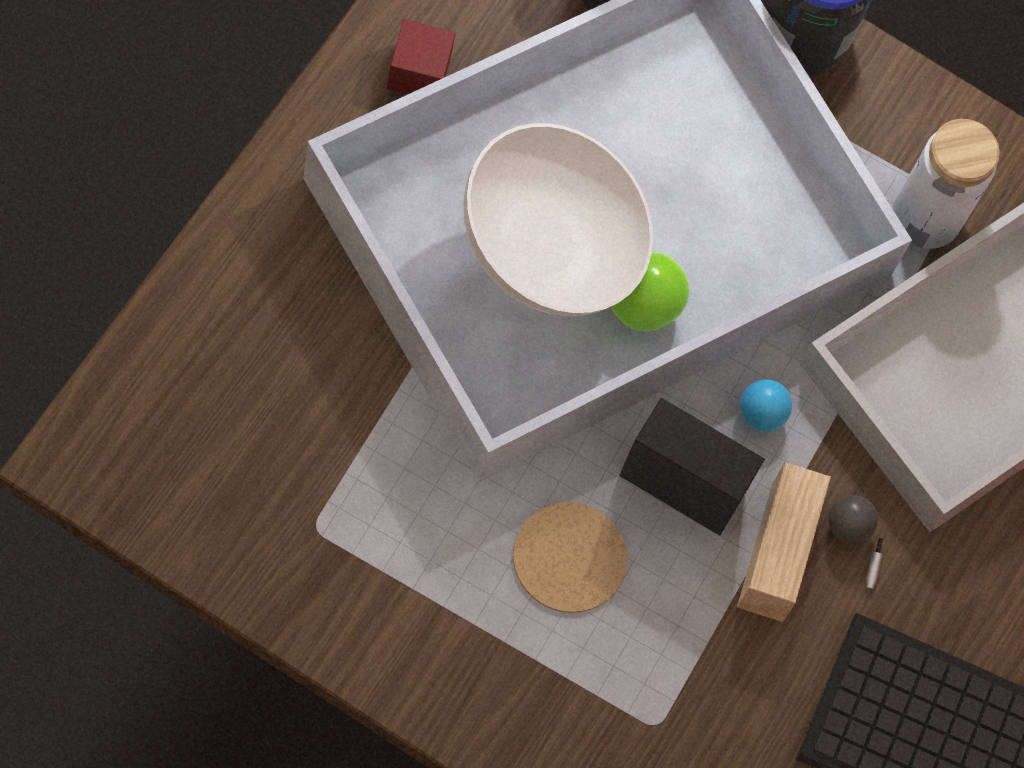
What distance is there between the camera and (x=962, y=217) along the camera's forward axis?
265.0 centimetres

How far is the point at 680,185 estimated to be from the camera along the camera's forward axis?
2.702m

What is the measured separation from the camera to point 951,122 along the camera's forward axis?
2592 millimetres

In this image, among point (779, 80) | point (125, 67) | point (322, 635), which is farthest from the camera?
point (125, 67)

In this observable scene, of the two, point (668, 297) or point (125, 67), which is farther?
point (125, 67)

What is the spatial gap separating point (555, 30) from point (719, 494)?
0.422 metres

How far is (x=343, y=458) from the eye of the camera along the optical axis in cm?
258.9

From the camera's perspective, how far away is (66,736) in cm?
326.5

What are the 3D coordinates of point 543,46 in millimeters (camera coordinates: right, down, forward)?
(26, -280, 2662)

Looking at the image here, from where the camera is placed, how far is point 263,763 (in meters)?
3.278

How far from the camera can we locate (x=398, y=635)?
100.13 inches

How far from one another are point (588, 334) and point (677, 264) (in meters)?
0.096

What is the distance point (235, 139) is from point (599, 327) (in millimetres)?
968

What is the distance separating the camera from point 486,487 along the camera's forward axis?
2593 millimetres

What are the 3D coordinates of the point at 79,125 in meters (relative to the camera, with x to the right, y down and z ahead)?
(-0.471, -0.282, 3.499)

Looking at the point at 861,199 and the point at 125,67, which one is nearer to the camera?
the point at 861,199

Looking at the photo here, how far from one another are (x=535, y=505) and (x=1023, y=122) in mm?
557
